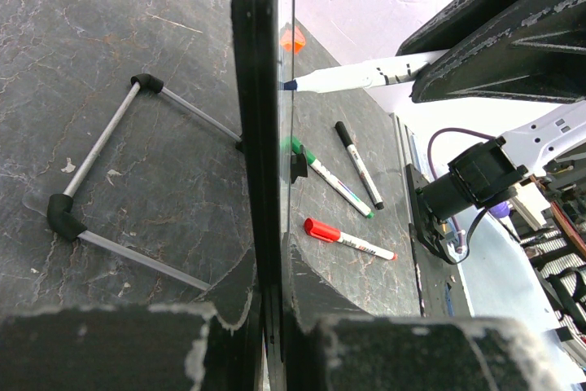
**Question:** Is the gripper to the left of the white marker located at [388, 71] in the image?
**Answer:** yes

**Question:** Compute the distance along the gripper's forward axis from the finger tips to the white marker located at [388, 71].
**Answer:** 3.8 centimeters

